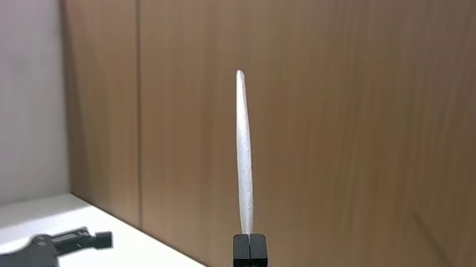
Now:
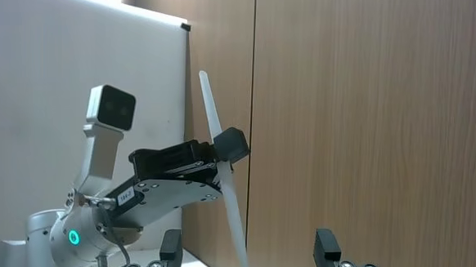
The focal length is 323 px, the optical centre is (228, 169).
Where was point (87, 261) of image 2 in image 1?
out of view
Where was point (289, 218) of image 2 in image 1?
[181, 152]
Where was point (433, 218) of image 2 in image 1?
[305, 139]
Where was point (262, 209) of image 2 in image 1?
[155, 145]
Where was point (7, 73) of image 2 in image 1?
out of view
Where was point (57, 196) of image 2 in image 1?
out of view
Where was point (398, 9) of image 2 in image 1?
out of view
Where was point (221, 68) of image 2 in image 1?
out of view
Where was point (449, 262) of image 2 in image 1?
[316, 176]
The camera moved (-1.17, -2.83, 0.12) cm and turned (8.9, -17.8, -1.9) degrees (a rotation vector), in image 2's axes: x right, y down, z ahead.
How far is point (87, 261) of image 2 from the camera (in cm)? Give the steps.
Same point in image 1: out of view, so can't triangulate
Depth: about 30.3 cm
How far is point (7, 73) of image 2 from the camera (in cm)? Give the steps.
Same point in image 1: out of view, so can't triangulate
Depth: about 71.6 cm
